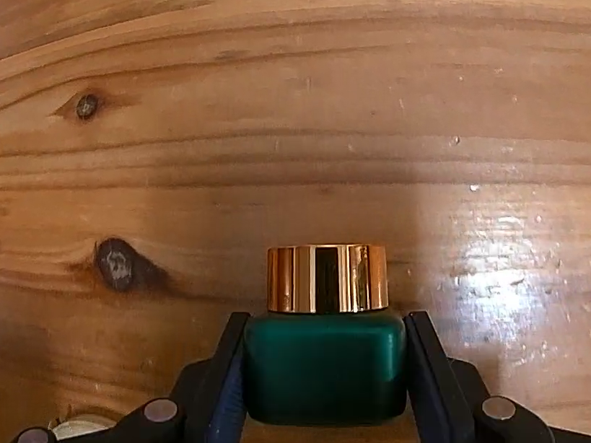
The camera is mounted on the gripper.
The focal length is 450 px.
Input: Would a ruler show the gold cap at pixel 314,278 as wider than 0.03 m?
A) No B) Yes
Output: A)
Input: If I'm looking through this camera, how far away is the gold cap at pixel 314,278?
A) 0.09 m B) 0.16 m
Output: A)
Input: Work out how long the gold cap at pixel 314,278 is.
Output: 0.03 m
